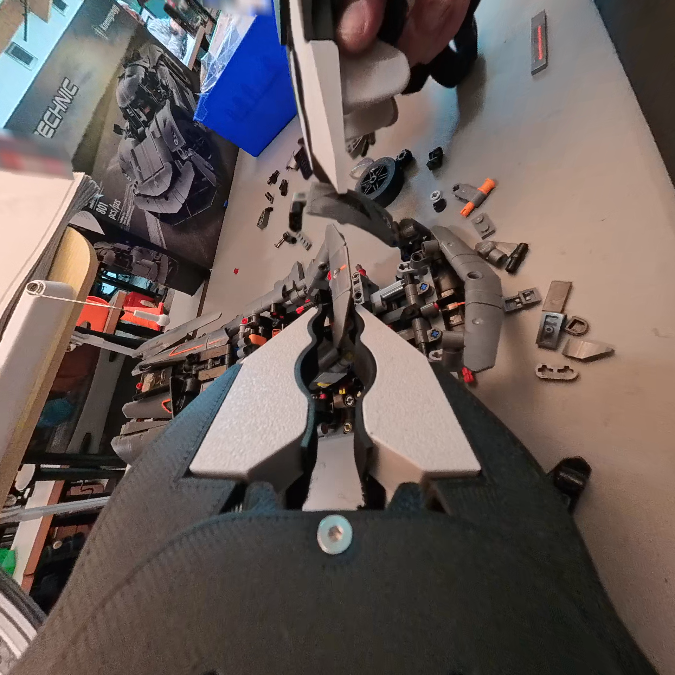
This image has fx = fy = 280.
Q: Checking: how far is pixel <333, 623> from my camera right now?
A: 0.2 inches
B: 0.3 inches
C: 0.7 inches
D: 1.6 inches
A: D
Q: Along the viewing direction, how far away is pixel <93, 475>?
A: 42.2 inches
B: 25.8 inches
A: A
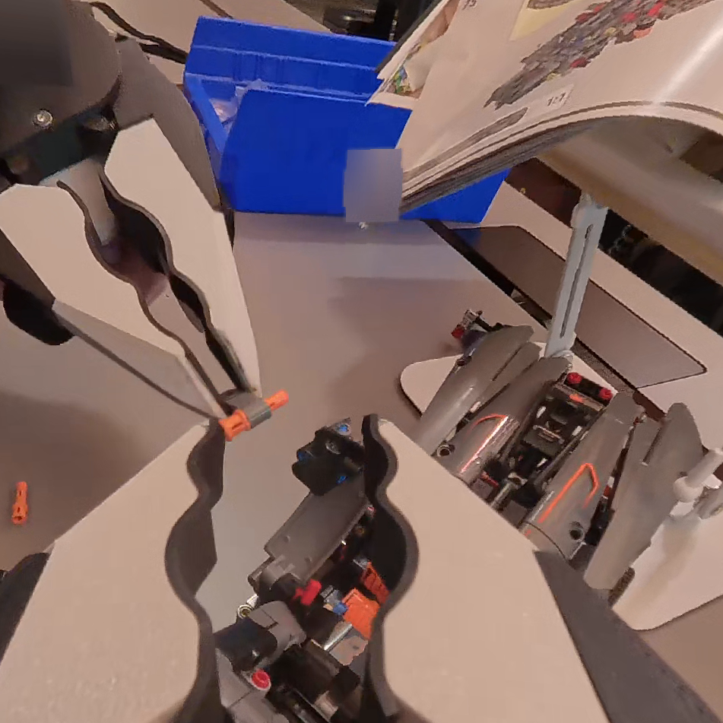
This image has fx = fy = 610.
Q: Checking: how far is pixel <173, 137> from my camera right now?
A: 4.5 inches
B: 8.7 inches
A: B
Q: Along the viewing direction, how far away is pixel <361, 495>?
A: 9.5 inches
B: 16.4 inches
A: A
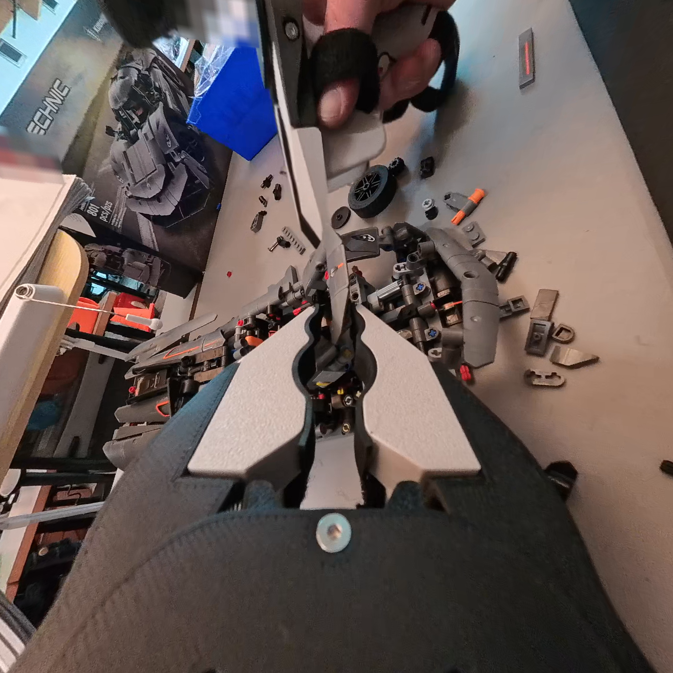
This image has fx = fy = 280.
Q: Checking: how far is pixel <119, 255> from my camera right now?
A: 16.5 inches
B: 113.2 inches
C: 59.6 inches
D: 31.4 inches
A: A
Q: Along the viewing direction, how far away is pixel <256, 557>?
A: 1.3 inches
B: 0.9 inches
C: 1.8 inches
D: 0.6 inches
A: C
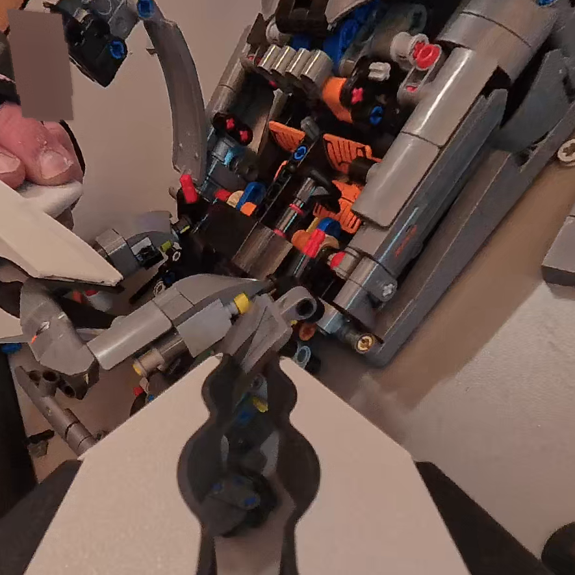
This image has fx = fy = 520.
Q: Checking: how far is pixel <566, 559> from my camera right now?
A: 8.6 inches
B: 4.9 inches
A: B
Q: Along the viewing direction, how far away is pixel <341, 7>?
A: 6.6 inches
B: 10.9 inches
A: A
